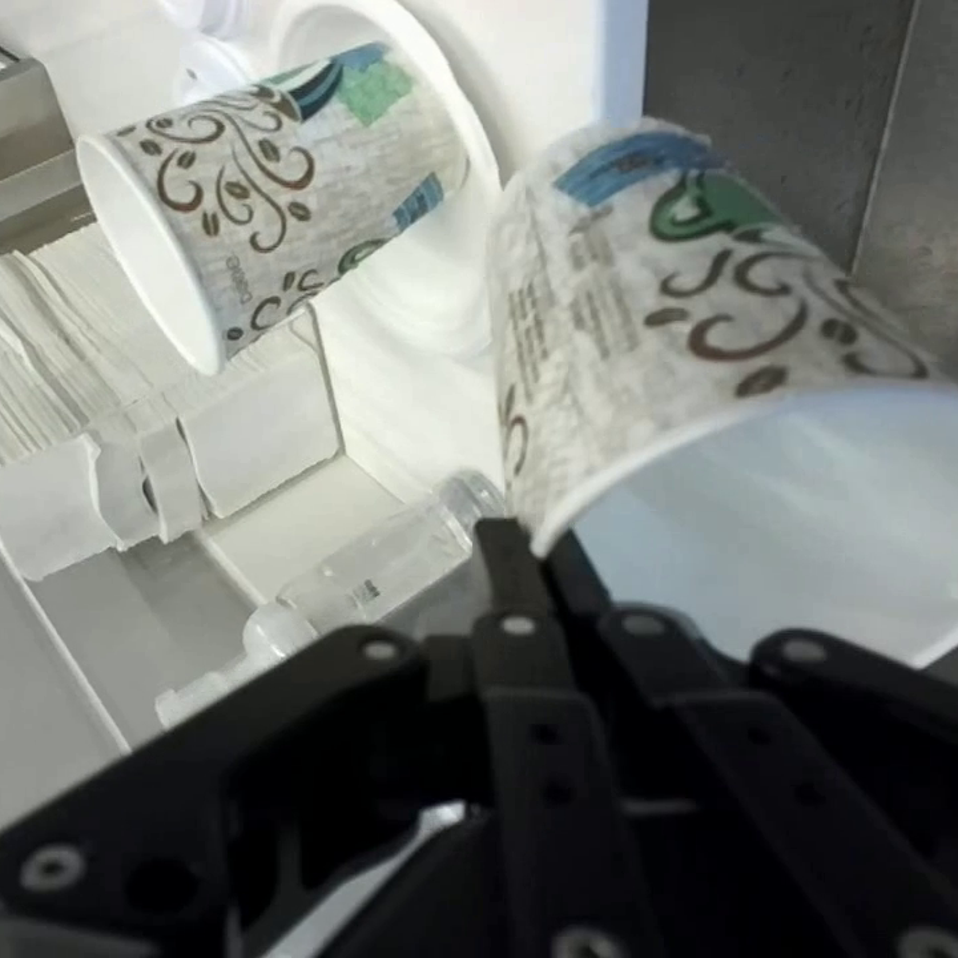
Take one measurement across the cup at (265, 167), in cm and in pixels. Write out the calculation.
Physical span: about 6.9 cm
Endpoints: (213, 97), (344, 273)
Apparent span = sqrt((344 - 213)^2 + (273 - 97)^2) = 219 px
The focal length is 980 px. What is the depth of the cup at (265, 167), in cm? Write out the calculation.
Depth = focal length * physical span / apparent span = 980 * 6.9 / 219 = 30.9 cm
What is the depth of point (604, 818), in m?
0.09
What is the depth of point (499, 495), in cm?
45.5
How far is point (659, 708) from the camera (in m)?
0.11
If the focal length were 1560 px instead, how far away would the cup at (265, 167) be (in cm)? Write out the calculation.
Depth = focal length * physical span / apparent span = 1560 * 6.9 / 219 = 49.2 cm
